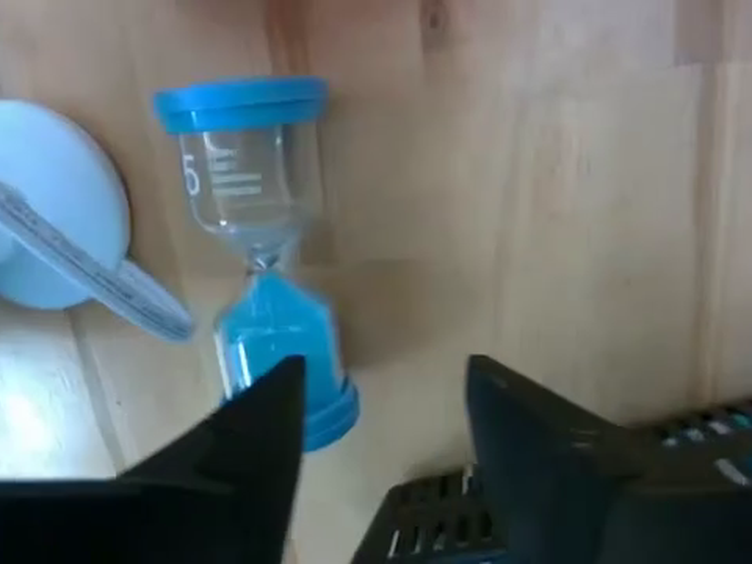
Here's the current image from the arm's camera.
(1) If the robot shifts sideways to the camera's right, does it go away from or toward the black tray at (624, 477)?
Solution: toward
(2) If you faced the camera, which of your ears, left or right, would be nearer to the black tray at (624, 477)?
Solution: left
